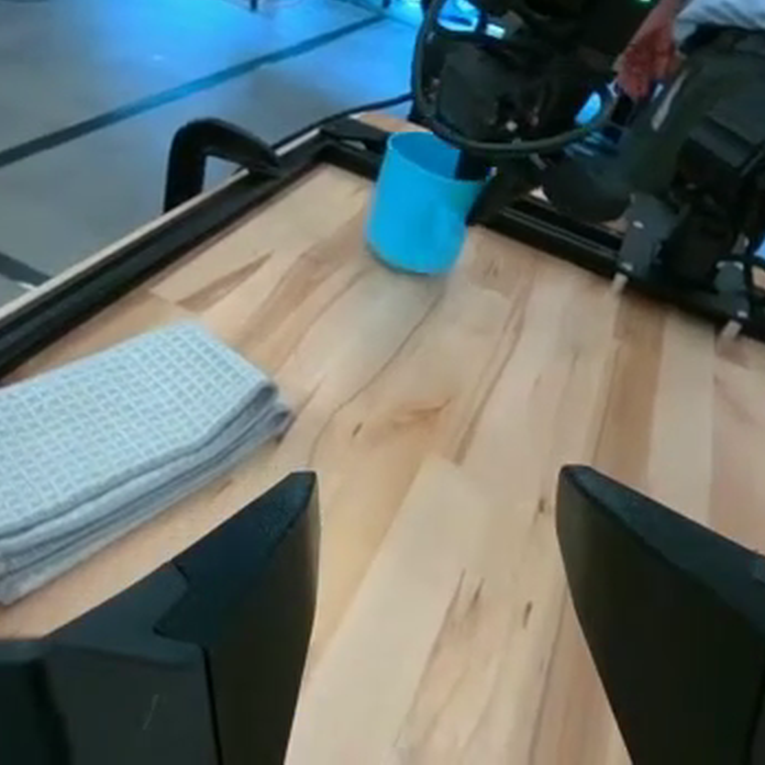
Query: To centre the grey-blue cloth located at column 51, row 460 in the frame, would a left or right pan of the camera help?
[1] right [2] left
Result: [2] left
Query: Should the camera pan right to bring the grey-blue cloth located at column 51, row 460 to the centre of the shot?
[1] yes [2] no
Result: [2] no
